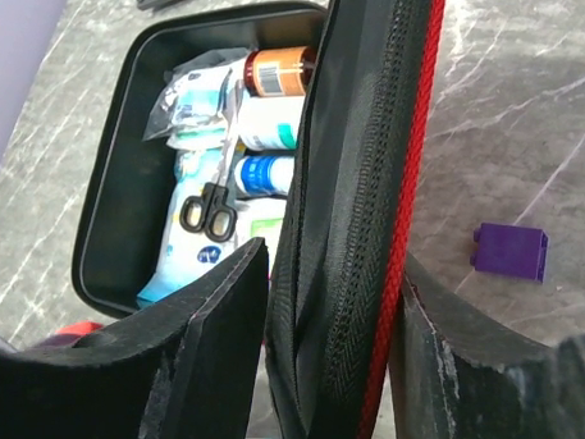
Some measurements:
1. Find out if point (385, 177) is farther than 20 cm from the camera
nope
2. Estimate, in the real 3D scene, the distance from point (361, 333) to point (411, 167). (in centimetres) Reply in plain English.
Straight-line distance, point (361, 333) to point (411, 167): 3.6 cm.
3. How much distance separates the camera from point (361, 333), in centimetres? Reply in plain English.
Seen from the camera, point (361, 333) lies at a depth of 10.4 cm.
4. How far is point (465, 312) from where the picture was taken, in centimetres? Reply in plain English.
Measured from the camera, point (465, 312) is 8.8 cm away.
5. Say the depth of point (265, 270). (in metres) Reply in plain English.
In camera coordinates, point (265, 270) has a depth of 0.145 m.
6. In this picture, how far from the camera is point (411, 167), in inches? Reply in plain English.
The range from the camera to point (411, 167) is 4.1 in.
